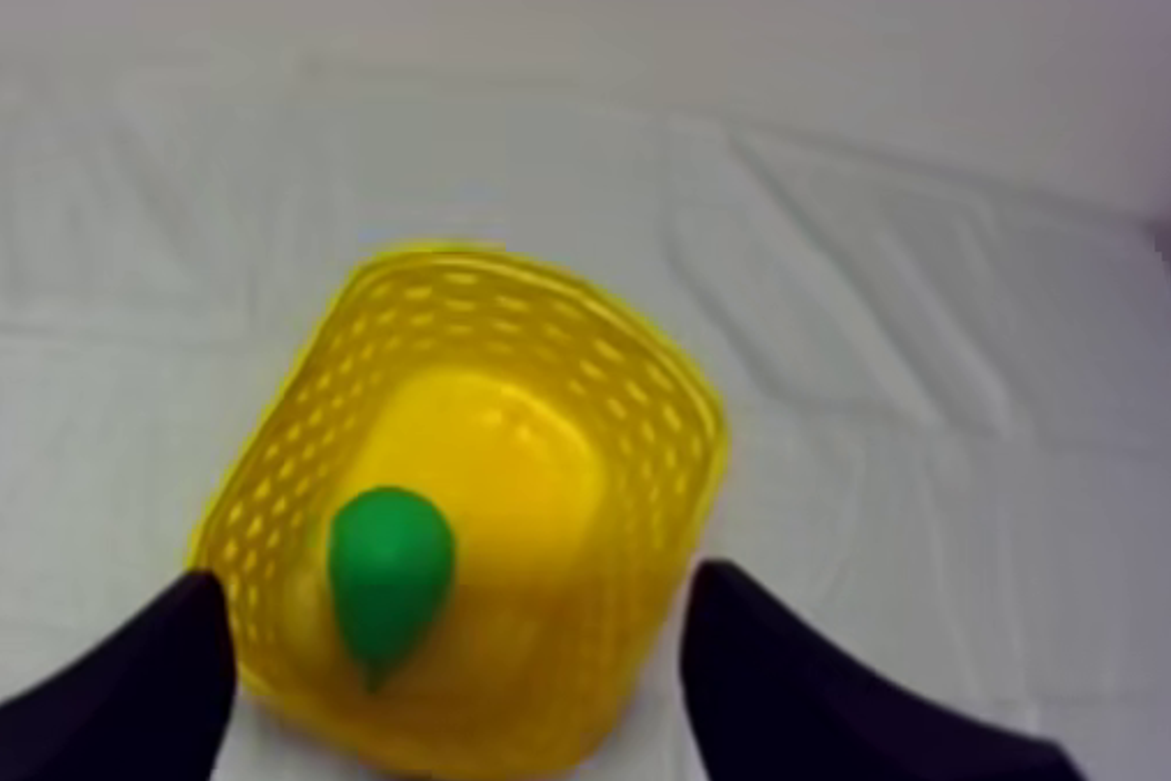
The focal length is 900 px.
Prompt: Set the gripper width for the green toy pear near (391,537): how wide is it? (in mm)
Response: approximately 53 millimetres

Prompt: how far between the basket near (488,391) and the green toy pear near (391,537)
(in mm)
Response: approximately 106 millimetres

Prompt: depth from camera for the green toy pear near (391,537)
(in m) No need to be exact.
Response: approximately 0.39 metres

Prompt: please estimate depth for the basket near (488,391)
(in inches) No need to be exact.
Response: approximately 18 inches

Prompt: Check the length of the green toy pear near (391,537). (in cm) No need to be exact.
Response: approximately 9 centimetres

